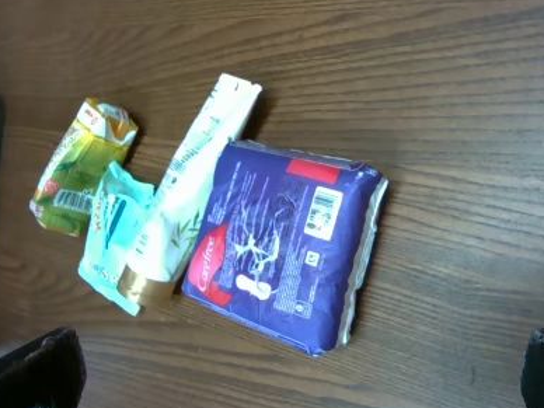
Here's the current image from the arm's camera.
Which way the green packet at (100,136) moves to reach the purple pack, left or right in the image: right.
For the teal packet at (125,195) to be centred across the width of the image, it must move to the right.
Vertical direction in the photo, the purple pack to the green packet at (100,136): up.
